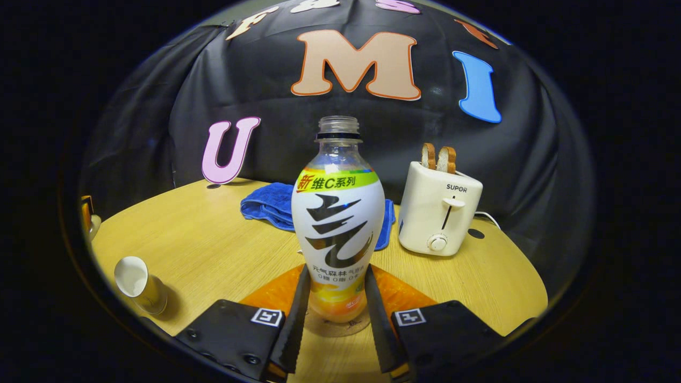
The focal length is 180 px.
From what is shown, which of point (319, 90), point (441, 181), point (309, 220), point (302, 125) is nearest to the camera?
point (309, 220)

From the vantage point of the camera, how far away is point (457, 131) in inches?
16.58

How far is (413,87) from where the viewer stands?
1.258 ft

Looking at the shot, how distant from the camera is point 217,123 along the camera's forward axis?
1.880ft

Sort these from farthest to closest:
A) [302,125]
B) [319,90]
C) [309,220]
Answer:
1. [302,125]
2. [319,90]
3. [309,220]

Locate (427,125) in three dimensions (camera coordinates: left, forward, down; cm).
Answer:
(-26.0, 43.8, -22.5)

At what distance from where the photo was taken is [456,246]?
0.262m

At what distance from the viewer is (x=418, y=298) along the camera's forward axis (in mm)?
81

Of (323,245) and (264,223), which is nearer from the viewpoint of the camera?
(323,245)

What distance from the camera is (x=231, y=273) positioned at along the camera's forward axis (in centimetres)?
19.8

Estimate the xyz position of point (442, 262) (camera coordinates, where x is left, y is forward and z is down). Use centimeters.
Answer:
(-19.7, 26.4, 15.4)

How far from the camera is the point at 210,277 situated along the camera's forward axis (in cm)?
17.4

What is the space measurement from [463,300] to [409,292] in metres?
0.195

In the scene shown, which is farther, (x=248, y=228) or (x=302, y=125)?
(x=302, y=125)

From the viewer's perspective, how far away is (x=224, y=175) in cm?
57.4

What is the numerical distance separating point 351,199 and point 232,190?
2.018 ft

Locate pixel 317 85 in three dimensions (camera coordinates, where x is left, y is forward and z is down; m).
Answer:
(0.066, 0.419, -0.358)

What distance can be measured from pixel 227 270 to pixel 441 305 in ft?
0.925

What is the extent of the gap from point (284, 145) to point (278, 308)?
577mm

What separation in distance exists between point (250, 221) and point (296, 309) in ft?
1.144

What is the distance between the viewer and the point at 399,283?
10.3 cm

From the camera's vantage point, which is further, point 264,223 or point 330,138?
point 264,223

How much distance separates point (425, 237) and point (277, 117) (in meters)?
0.590
